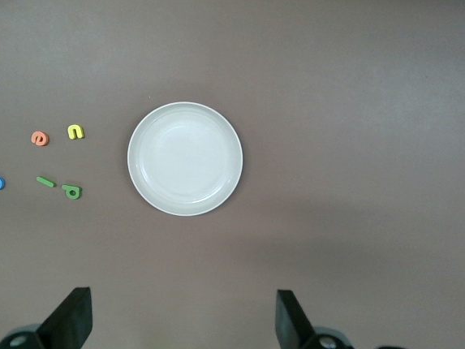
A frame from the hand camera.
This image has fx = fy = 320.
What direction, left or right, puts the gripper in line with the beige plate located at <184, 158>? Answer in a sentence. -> To center on the beige plate located at <184, 158>, the arm must translate left.
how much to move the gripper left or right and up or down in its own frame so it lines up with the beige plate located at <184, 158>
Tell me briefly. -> Shift 2.6 cm to the left and 5.5 cm up.
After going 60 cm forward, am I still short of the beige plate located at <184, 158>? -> nope
